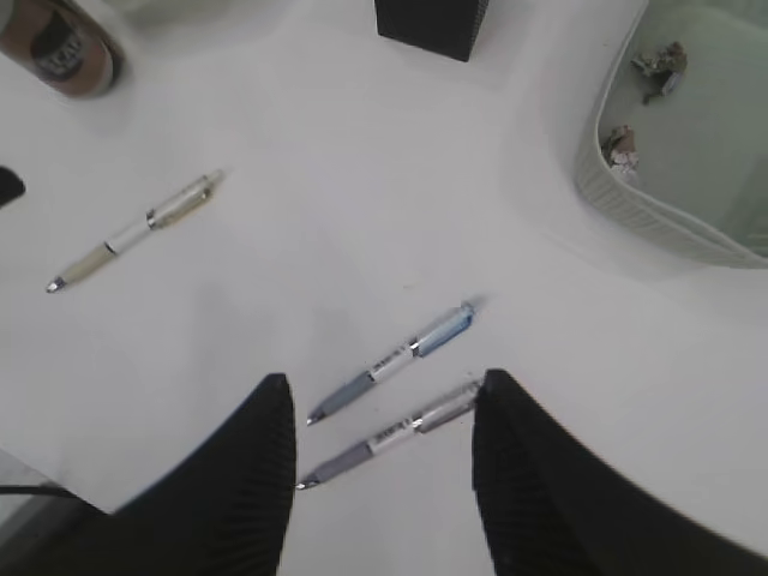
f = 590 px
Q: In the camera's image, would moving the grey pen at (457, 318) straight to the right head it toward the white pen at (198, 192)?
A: no
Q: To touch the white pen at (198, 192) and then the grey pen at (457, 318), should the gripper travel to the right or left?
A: right
